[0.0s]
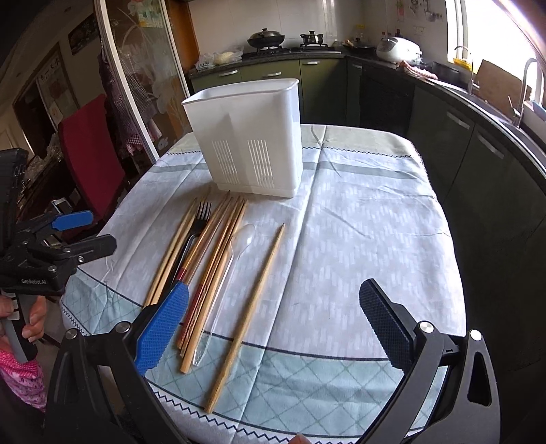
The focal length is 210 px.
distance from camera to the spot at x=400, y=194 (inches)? 10.9
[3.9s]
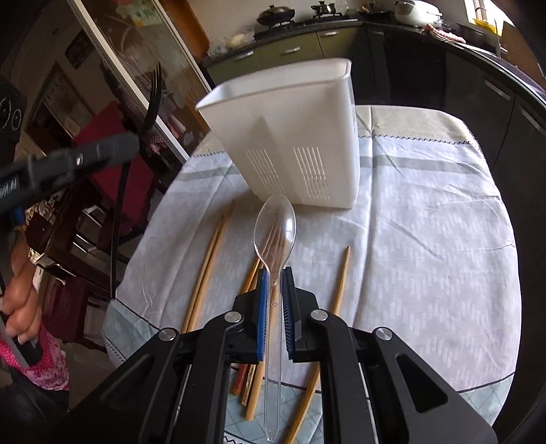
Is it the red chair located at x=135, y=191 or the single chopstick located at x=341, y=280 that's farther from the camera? red chair
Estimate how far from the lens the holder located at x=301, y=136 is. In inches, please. 6.5
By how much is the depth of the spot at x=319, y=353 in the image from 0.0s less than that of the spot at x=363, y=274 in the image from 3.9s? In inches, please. 1.0
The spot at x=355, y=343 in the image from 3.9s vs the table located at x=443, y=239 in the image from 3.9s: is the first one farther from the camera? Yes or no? no
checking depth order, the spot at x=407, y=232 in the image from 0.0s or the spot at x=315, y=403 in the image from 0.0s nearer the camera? spot at x=315, y=403 in the image from 0.0s
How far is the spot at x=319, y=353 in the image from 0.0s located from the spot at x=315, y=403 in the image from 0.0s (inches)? 2.0
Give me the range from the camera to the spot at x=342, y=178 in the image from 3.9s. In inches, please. 7.7
